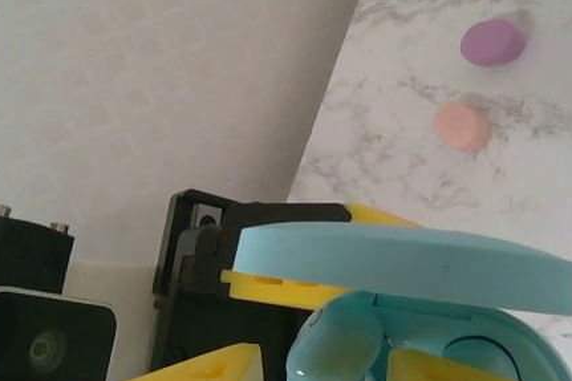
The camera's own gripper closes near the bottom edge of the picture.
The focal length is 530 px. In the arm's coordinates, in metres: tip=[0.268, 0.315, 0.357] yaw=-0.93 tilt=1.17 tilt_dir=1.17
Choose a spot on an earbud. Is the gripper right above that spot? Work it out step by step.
Earbud: at (336, 357)
Going straight down, the gripper lands at: (335, 369)
Gap right in the picture ≈ -0.001 m
Gap up in the picture ≈ 0.002 m
Picture right, in the arm's axes = (cos(yaw), sin(yaw)) = (cos(-0.93), sin(-0.93)) = (0.598, -0.802)
Picture up, in the arm's axes = (-sin(yaw), cos(yaw)) = (0.802, 0.598)
Move = gap right * picture right + gap up * picture up = -0.001 * (0.598, -0.802) + 0.002 * (0.802, 0.598) = (0.001, 0.002) m
New position = tip + move = (0.268, 0.315) + (0.001, 0.002) = (0.269, 0.317) m
Distance to move = sqrt(0.001^2 + 0.002^2) = 0.002 m
Lined up (within 0.02 m)? 0.002 < 0.02, so yes
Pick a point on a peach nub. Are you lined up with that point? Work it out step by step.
Peach nub: at (462, 126)
Going straight down, the gripper lands at: (335, 369)
Gap right in the picture ≈ -0.168 m, ignoring height (the point only appears right of the landing spot because of the viewpoint)
Gap up in the picture ≈ 0.249 m
Picture right, in the arm's axes = (cos(yaw), sin(yaw)) = (cos(-0.93), sin(-0.93)) = (0.598, -0.802)
Picture up, in the arm's axes = (-sin(yaw), cos(yaw)) = (0.802, 0.598)
Move = gap right * picture right + gap up * picture up = -0.168 * (0.598, -0.802) + 0.249 * (0.802, 0.598) = (0.099, 0.284) m
New position = tip + move = (0.268, 0.315) + (0.099, 0.284) = (0.367, 0.599) m
Distance to move = sqrt(0.099^2 + 0.284^2) = 0.301 m
Lined up (within 0.02 m)? 0.301 >= 0.02, so no
